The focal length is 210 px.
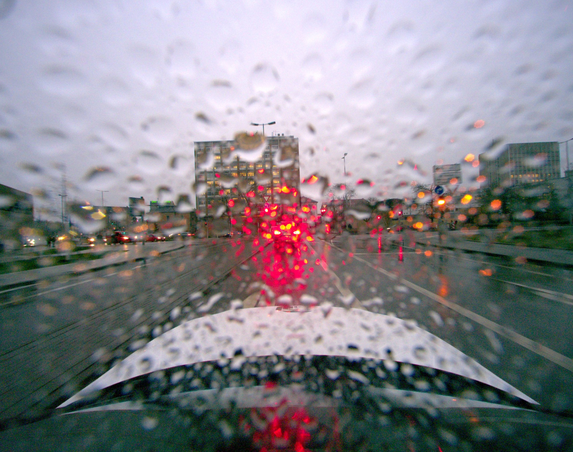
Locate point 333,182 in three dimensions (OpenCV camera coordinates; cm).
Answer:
(493, -482, 2483)

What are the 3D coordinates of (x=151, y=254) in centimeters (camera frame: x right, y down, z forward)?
(-884, 186, 1367)

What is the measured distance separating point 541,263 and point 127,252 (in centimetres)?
2371

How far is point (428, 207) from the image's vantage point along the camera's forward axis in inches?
587

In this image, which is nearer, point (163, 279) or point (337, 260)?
point (163, 279)

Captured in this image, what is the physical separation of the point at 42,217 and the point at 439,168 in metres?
28.8

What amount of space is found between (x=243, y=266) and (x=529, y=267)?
954 cm

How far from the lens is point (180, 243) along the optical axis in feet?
211

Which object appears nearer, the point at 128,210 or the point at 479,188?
the point at 479,188

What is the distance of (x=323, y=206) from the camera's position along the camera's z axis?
25.3m

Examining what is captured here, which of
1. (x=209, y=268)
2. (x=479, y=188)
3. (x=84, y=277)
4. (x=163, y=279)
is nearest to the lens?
(x=163, y=279)

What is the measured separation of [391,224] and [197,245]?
2337 inches

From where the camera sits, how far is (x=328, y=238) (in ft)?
72.7

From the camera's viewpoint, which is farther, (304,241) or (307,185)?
(307,185)

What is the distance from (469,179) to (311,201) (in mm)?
12646

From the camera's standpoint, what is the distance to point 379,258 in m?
9.28

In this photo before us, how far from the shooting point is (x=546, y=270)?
260 inches

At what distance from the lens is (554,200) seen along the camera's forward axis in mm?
53463

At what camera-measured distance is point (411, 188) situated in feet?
50.0

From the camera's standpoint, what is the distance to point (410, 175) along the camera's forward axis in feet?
49.6

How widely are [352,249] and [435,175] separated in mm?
9847

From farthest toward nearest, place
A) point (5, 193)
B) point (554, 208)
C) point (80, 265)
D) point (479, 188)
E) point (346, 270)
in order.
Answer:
point (554, 208)
point (5, 193)
point (346, 270)
point (479, 188)
point (80, 265)

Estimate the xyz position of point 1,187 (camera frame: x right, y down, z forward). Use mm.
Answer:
(-32317, -4065, 23978)
